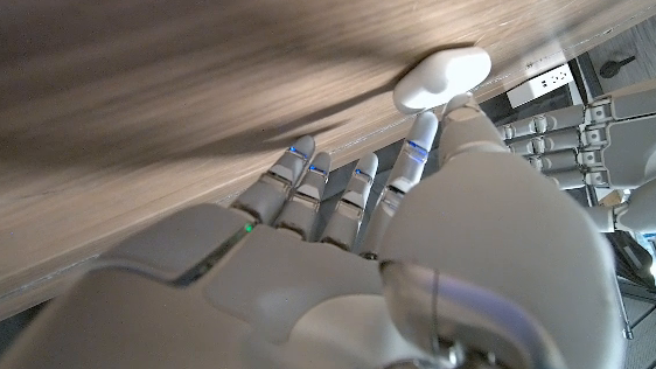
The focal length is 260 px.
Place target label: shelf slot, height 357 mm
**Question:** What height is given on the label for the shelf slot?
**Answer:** 357 mm.

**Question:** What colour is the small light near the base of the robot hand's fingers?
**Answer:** Green.

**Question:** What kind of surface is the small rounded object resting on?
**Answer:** A wood-grain tabletop.

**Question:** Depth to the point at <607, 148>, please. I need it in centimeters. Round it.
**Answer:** 23

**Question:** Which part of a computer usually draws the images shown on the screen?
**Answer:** The graphics card, or GPU.

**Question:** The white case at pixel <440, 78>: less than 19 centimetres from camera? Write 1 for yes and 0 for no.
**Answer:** 1

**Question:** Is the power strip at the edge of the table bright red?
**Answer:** No, it's white.

